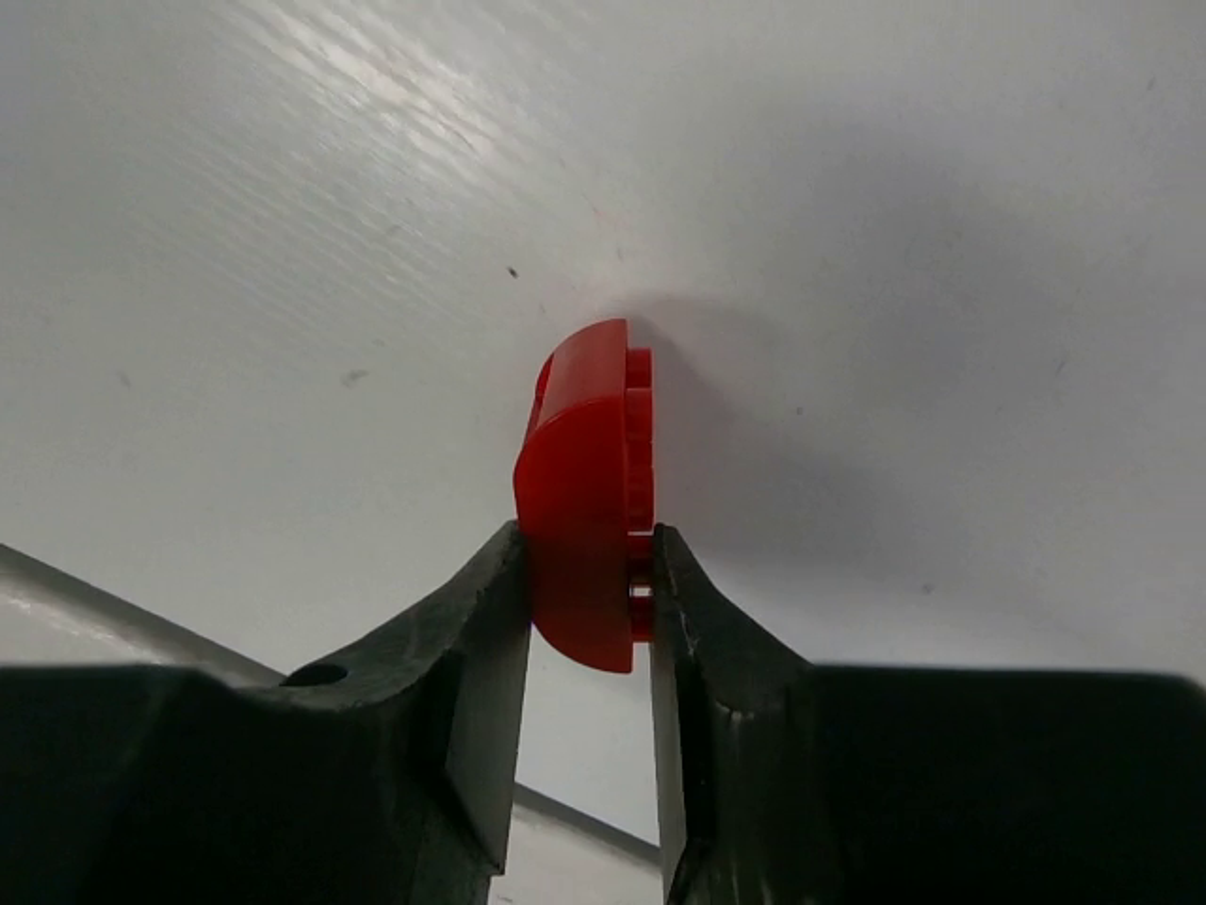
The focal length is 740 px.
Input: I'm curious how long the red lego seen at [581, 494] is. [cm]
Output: 6.9cm
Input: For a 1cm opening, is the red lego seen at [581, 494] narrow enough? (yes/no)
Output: no
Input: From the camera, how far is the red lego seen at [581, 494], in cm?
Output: 13.0cm
